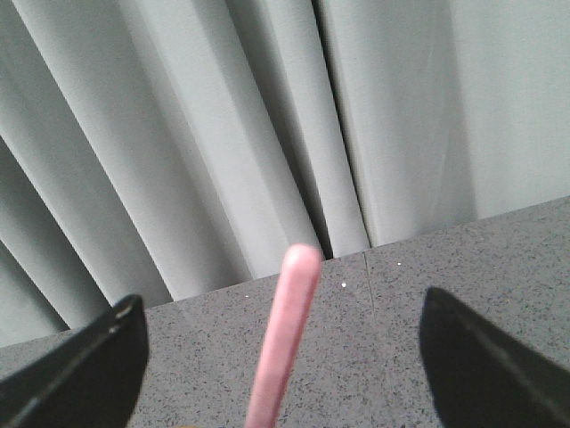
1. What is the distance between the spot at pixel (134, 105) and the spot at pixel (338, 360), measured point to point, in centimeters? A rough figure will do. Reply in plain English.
In the real scene, the spot at pixel (134, 105) and the spot at pixel (338, 360) are separated by 31 centimetres, point to point.
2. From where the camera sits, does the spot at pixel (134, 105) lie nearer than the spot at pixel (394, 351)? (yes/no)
no
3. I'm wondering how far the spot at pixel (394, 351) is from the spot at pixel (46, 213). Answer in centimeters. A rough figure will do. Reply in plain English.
The distance separating the spot at pixel (46, 213) and the spot at pixel (394, 351) is roughly 42 centimetres.
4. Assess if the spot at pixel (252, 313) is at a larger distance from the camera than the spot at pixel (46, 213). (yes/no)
no
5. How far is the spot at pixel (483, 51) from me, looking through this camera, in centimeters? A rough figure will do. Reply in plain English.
The range from the camera to the spot at pixel (483, 51) is 40 centimetres.
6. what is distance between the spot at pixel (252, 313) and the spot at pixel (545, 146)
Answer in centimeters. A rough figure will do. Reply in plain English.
Between the spot at pixel (252, 313) and the spot at pixel (545, 146), the distance is 32 centimetres.
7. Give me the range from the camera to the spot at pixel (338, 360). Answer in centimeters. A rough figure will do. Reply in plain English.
The distance from the camera to the spot at pixel (338, 360) is 34 centimetres.
